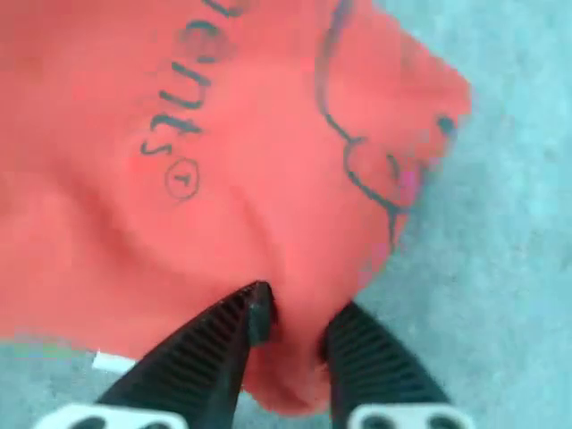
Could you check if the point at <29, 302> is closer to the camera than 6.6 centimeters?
no

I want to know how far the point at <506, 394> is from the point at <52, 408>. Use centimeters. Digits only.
20.2

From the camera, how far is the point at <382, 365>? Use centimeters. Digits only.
9.0

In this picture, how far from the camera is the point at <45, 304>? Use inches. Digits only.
5.1

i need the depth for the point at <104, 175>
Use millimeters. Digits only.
130

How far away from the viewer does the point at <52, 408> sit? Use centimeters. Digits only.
16.2

